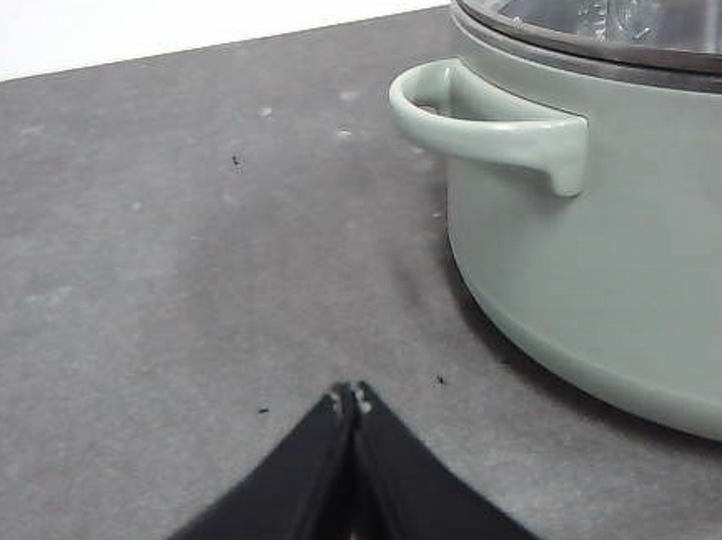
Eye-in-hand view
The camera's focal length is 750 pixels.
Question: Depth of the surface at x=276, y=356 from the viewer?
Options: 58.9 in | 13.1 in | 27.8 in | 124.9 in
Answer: 13.1 in

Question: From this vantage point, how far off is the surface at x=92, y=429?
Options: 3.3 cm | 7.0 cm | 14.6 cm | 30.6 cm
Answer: 30.6 cm

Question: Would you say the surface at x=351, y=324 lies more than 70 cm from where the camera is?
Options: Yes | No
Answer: No

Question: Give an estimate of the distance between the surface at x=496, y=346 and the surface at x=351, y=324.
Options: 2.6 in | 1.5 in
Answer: 2.6 in

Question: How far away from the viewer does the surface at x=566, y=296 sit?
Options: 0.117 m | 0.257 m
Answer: 0.257 m

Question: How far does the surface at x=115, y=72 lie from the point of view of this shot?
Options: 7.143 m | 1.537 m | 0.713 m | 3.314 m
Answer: 0.713 m

